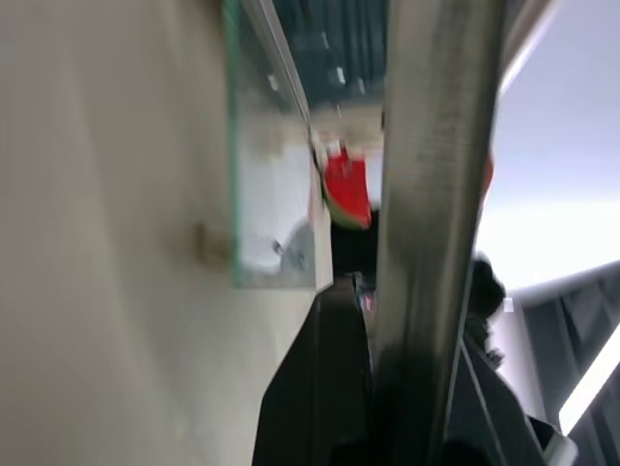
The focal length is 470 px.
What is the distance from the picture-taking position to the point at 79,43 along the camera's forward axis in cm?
12.4

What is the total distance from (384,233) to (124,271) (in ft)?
0.338

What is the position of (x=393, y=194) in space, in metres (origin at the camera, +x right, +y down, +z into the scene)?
(0.010, -0.005, 0.056)

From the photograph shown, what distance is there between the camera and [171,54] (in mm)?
169

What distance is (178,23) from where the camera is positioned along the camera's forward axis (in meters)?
0.176

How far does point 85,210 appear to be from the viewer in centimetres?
12.3

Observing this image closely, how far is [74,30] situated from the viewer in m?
0.122

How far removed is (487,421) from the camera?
0.198ft

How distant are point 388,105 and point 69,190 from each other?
9.3 cm

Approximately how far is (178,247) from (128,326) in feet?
0.126

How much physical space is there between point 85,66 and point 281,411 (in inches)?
4.20

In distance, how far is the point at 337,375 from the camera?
65 mm

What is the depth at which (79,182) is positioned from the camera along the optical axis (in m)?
0.122

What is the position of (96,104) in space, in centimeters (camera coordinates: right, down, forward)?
(-5.7, -3.4, 12.9)

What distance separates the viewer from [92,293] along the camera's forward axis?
4.91 inches

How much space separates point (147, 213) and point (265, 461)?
0.359 feet

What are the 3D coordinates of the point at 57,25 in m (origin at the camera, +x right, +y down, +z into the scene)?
(-0.060, -0.050, 0.117)
